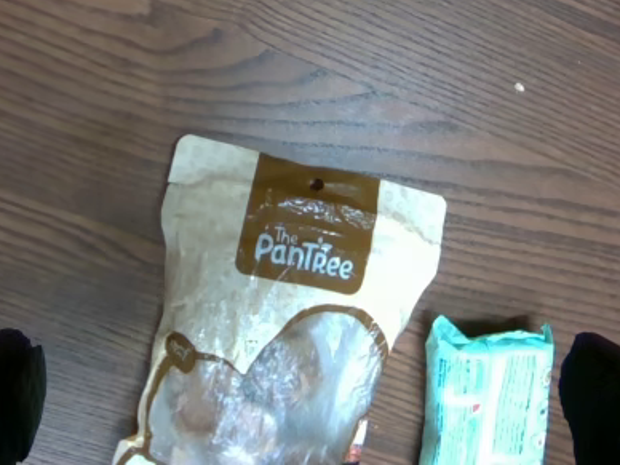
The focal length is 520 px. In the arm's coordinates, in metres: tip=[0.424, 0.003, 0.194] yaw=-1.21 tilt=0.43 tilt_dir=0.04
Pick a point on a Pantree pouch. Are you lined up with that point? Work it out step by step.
Pantree pouch: at (304, 243)
Where the gripper would land: (235, 227)
Gap right in the image: about 0.035 m
Gap up in the image: about -0.009 m
Image right, in the arm's axes = (cos(yaw), sin(yaw)) = (cos(-1.21), sin(-1.21)) = (0.353, -0.936)
Image up, in the arm's axes = (-sin(yaw), cos(yaw)) = (0.936, 0.353)
Move = gap right * image right + gap up * image up = 0.035 * (0.353, -0.936) + (-0.009) * (0.936, 0.353) = (0.004, -0.036) m
Target = tip + move = (0.424, 0.003) + (0.004, -0.036) = (0.428, -0.033) m
Distance to move = sqrt(0.004^2 + (-0.036)^2) = 0.036 m
Lined up (within 0.02 m)? 0.036 >= 0.02, so no
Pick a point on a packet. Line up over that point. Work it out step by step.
Packet: at (488, 371)
Where the gripper would land: (235, 227)
Gap right in the image: about 0.141 m
Gap up in the image: about -0.082 m
Image right, in the arm's axes = (cos(yaw), sin(yaw)) = (cos(-1.21), sin(-1.21)) = (0.353, -0.936)
Image up, in the arm's axes = (-sin(yaw), cos(yaw)) = (0.936, 0.353)
Move = gap right * image right + gap up * image up = 0.141 * (0.353, -0.936) + (-0.082) * (0.936, 0.353) = (-0.027, -0.161) m
Target = tip + move = (0.424, 0.003) + (-0.027, -0.161) = (0.397, -0.158) m
Distance to move = sqrt((-0.027)^2 + (-0.161)^2) = 0.163 m
Already lined up (within 0.02 m)? 0.163 >= 0.02, so no
